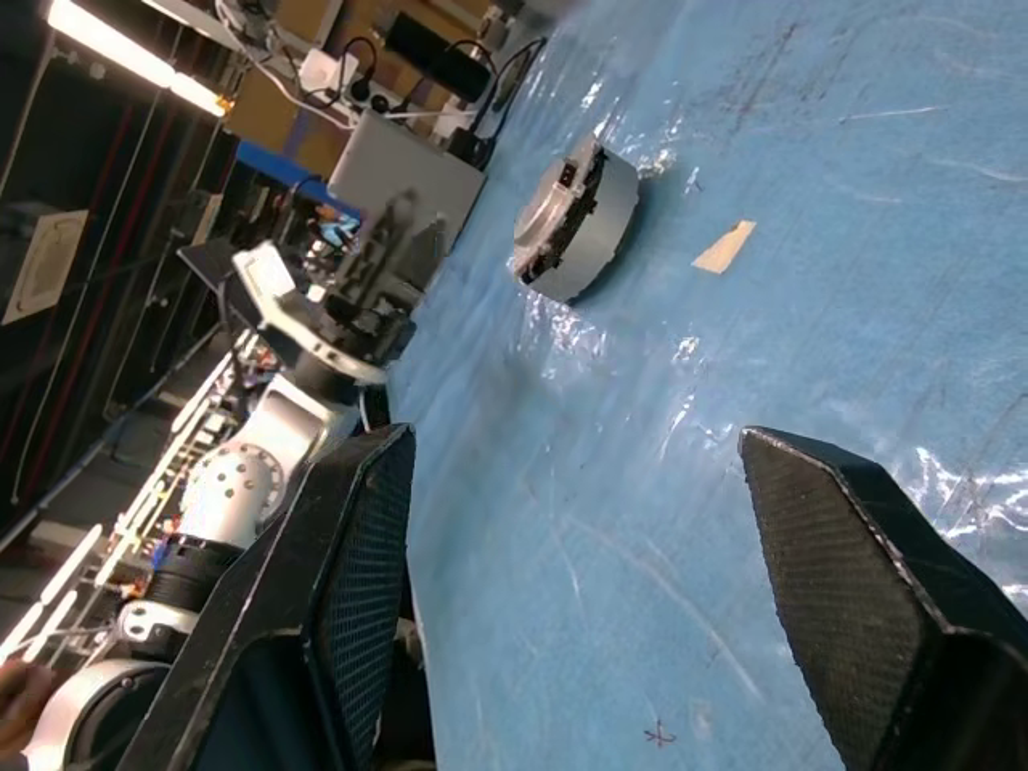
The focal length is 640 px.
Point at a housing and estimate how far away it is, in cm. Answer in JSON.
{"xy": [574, 222], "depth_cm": 34.0}
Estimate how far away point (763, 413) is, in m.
0.206
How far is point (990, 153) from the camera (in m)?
0.171
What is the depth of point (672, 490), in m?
0.231
